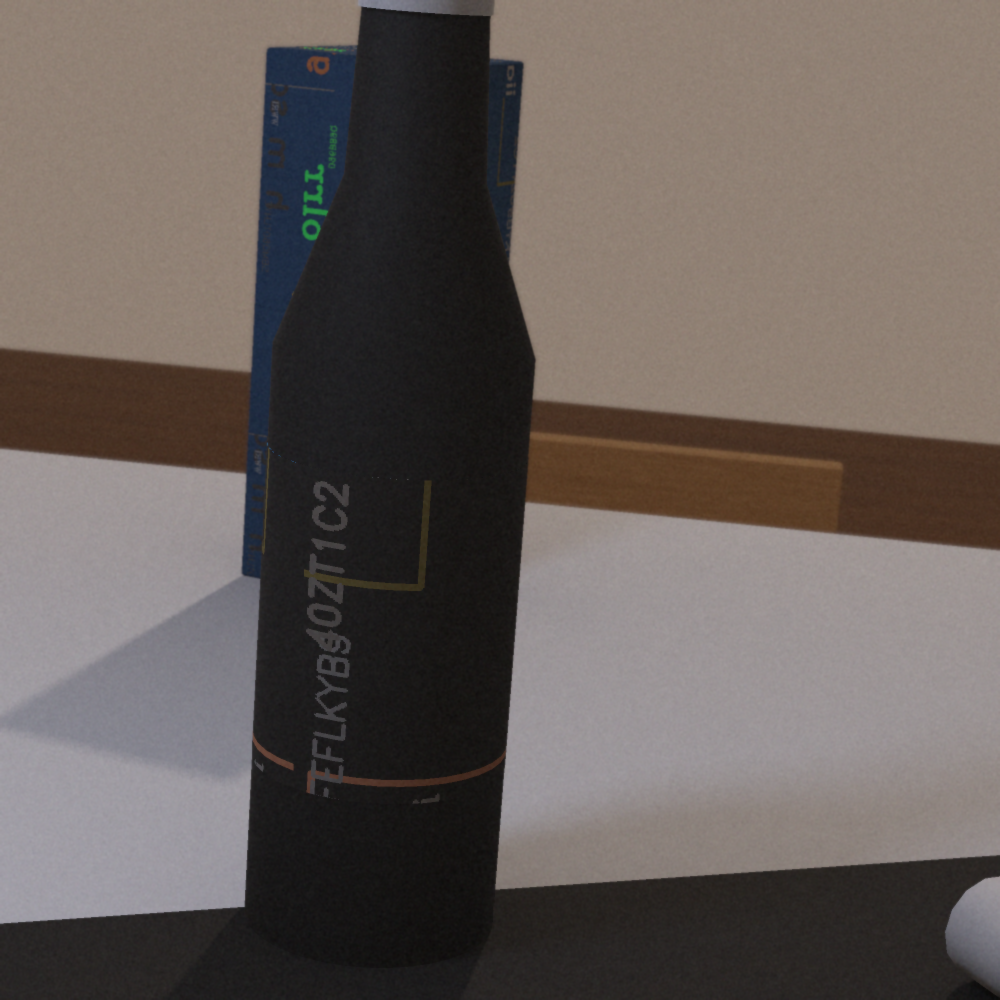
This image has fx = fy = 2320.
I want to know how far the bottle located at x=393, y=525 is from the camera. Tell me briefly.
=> 50.7 cm.
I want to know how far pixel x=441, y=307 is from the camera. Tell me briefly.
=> Estimated at 50.2 cm.
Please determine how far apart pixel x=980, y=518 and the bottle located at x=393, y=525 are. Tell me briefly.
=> Somewhere around 393.1 cm.
